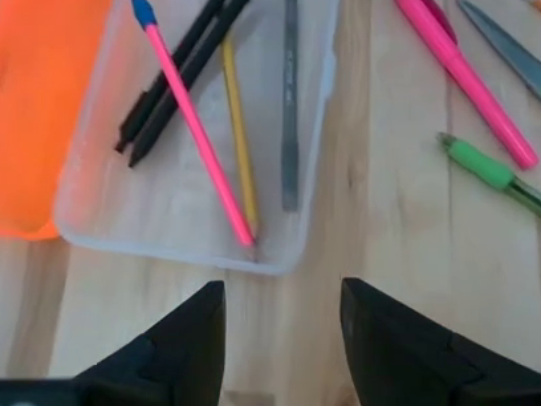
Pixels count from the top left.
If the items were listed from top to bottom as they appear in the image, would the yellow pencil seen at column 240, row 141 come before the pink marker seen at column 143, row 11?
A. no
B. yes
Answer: A
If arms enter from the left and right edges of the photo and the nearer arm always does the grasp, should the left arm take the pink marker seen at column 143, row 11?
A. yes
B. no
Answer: A
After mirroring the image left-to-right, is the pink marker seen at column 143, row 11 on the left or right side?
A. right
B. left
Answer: A
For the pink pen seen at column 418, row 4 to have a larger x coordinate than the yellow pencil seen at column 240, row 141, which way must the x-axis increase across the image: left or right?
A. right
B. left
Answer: A
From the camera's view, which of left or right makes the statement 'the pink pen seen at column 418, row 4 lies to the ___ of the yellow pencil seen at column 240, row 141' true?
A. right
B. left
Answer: A
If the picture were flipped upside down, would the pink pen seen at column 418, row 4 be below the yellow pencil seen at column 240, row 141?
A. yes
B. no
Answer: A
